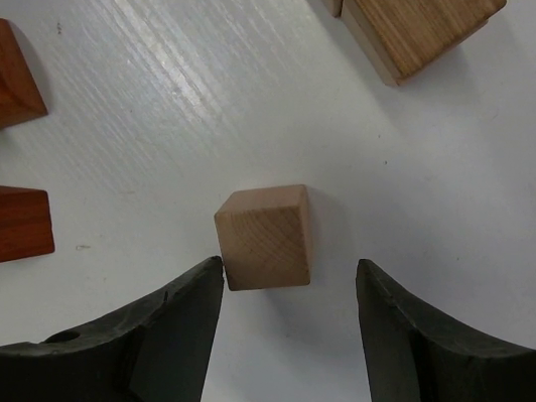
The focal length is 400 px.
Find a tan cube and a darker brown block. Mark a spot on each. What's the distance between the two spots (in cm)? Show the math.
Tan cube: at (261, 223), depth ≈ 13.5 cm
Darker brown block: at (10, 216), depth ≈ 16.3 cm
Difference across the image ≈ 10.7 cm
Depth difference = 16.3 - 13.5 = 2.8 cm
Straight-line distance = √(difference across the image² + depth difference²) = √(10.7² + 2.8²) = 11.1 cm
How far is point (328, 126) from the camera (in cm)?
15.1
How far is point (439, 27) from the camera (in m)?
0.10
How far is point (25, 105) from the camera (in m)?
0.15
